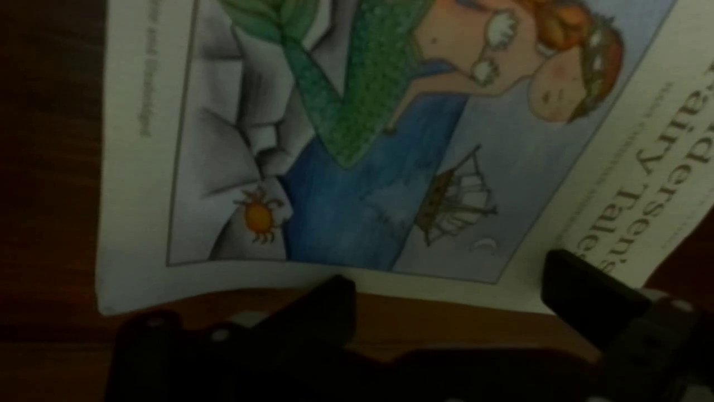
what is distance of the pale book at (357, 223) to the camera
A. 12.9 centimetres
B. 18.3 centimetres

A

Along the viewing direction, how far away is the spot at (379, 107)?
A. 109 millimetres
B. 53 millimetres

A

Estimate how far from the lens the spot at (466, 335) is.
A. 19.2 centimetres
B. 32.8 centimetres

A

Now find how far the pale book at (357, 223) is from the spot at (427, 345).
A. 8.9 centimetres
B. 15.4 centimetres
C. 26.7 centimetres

A

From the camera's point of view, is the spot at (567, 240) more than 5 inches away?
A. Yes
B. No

A

